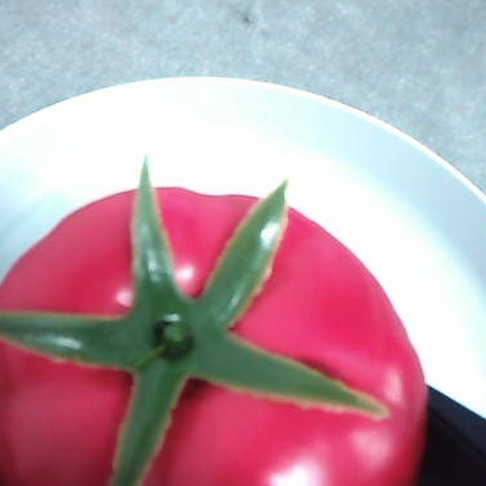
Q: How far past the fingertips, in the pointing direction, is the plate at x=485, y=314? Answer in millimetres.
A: To be level with the plate, the gripper must still advance 45 millimeters.
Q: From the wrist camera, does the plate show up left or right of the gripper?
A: Horizontally, the plate is offset from the gripper to the right.
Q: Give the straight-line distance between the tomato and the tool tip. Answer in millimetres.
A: Straight-line range from the fingertips to the tomato: 50 millimeters.
